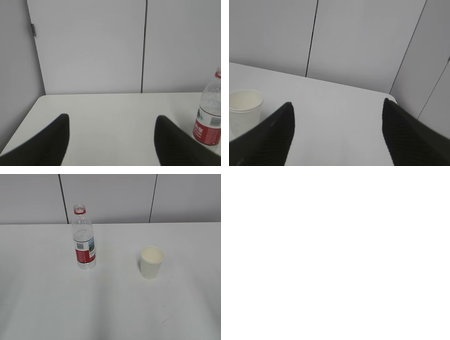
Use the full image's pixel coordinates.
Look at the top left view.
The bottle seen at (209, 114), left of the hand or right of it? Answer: right
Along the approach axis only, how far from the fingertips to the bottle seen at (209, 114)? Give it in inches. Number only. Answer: 8.7
